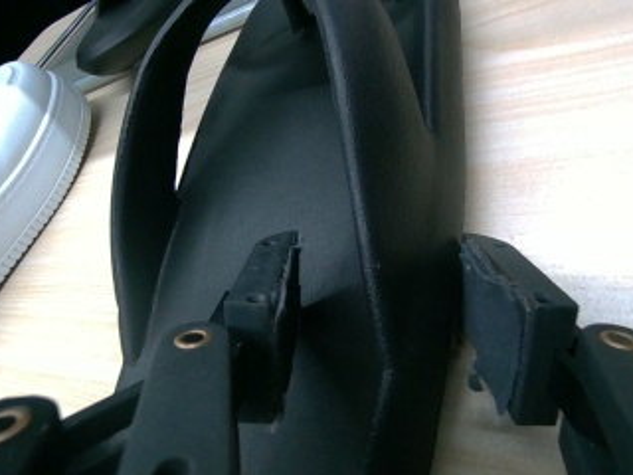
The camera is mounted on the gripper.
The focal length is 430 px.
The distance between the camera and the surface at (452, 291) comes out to 9 centimeters.
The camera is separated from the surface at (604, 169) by 11 centimeters.
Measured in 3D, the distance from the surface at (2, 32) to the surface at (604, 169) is 165 centimeters.
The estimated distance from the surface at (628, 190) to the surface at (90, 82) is 40 centimeters.
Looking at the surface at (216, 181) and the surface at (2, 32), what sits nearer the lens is the surface at (216, 181).
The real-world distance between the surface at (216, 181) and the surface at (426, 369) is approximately 12 centimeters.
